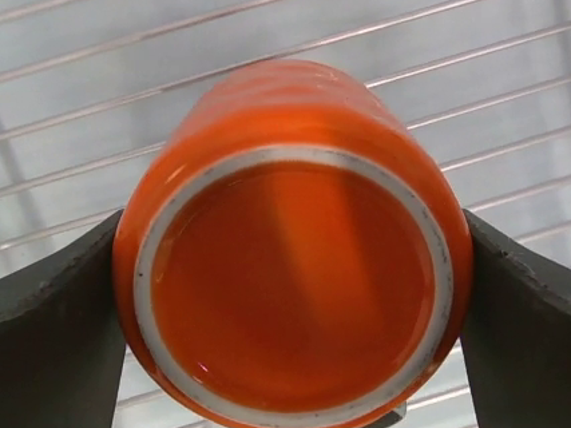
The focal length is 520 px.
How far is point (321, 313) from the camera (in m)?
0.12
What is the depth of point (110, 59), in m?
0.27
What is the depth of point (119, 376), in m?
0.12
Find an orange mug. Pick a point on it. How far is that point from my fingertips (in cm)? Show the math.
Where the fingertips would meet: at (297, 222), depth ≈ 14.9 cm
Orange mug: at (292, 250), depth ≈ 11.7 cm
Ahead = object depth − fingertip depth = 11.7 − 14.9 = -3.2 cm
Right of the fingertips ≈ -0.1 cm
Down from the fingertips ≈ 0.2 cm
Total distance = √(ahead² + right² + down²) = √((-3.2)² + (-0.1)² + 0.2²) = 3.2 cm
